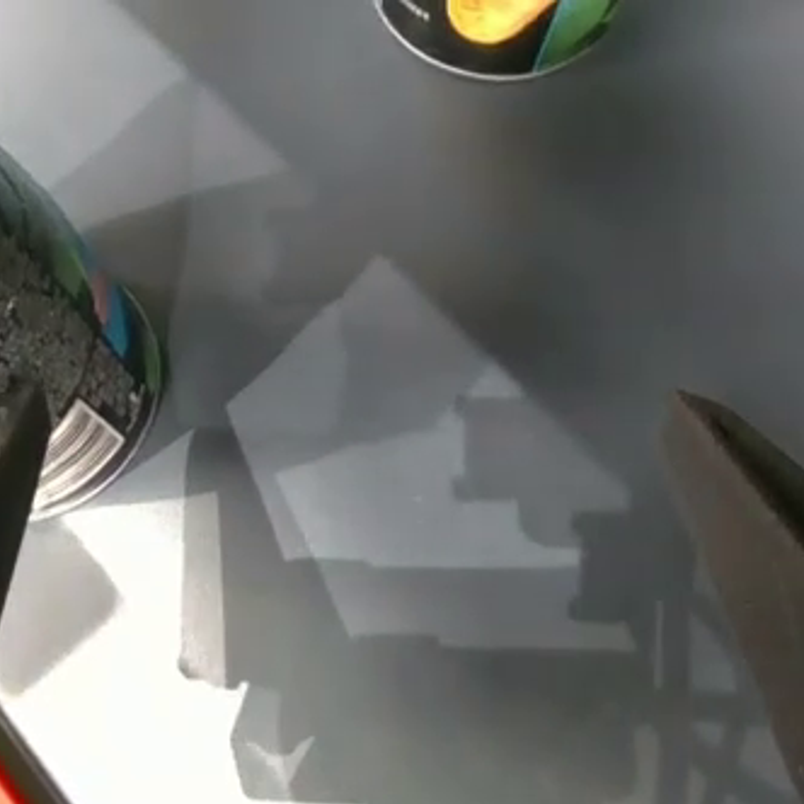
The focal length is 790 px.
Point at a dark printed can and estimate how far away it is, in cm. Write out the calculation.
Pixel: (502, 39)
Edge pixels: (400, 39), (596, 39)
Size in the image = 596 - 400 = 196 px
Real size: about 5.2 cm
Distance = focal length * real size / size in the image = 790 * 5.2 / 196 = 21.0 cm
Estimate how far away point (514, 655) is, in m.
0.175
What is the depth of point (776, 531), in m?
0.093
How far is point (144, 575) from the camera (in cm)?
18.6
